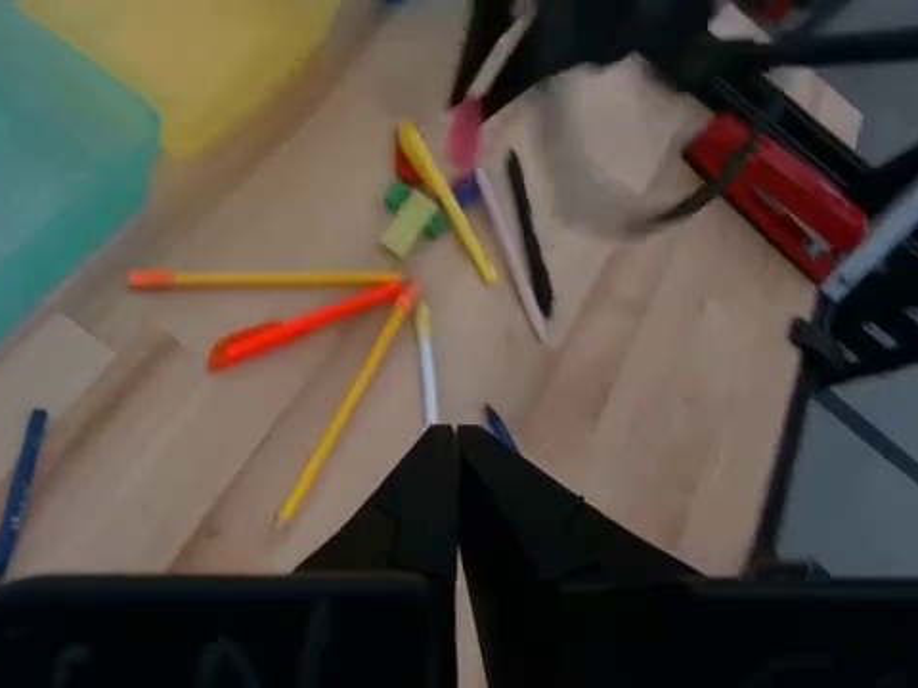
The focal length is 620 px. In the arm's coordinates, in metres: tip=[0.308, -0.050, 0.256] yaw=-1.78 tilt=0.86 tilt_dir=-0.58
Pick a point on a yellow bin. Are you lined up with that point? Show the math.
Yellow bin: at (203, 54)
Going straight down, the gripper lands at: (239, 577)
Gap right in the image ≈ -0.065 m
Gap up in the image ≈ 0.341 m
Image right, in the arm's axes = (cos(yaw), sin(yaw)) = (cos(-1.78), sin(-1.78)) = (-0.208, -0.978)
Image up, in the arm's axes = (-sin(yaw), cos(yaw)) = (0.978, -0.208)
Move = gap right * image right + gap up * image up = -0.065 * (-0.208, -0.978) + 0.341 * (0.978, -0.208) = (0.347, -0.007) m
New position = tip + move = (0.308, -0.050) + (0.347, -0.007) = (0.655, -0.057) m
Length of the move = sqrt(0.347^2 + (-0.007)^2) = 0.347 m
Lined up (within 0.02 m)? 0.347 >= 0.02, so no
